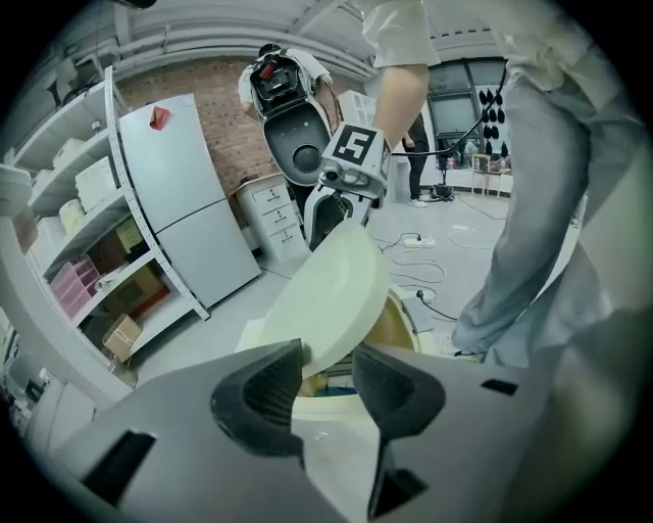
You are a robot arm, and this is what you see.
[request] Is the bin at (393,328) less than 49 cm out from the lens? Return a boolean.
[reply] true
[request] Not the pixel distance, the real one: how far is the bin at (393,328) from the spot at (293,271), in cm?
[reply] 105.9 cm
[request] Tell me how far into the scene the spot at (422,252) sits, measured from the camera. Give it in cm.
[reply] 97.2 cm
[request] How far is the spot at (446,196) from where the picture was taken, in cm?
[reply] 183.4 cm
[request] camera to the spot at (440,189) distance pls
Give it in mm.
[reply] 1888 mm
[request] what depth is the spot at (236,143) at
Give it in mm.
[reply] 1251 mm
